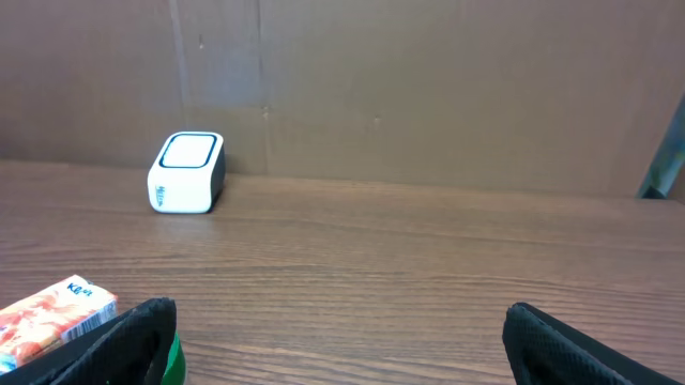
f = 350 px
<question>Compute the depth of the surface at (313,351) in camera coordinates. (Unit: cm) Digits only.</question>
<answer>30.2</answer>
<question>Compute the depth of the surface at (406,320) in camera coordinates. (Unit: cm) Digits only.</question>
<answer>33.7</answer>
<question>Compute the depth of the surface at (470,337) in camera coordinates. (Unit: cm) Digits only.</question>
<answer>32.1</answer>
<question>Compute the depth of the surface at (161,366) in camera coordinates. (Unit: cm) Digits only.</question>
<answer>9.0</answer>
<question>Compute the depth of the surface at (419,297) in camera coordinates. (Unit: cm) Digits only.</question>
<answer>36.6</answer>
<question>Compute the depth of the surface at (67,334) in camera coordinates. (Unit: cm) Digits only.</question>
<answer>25.2</answer>
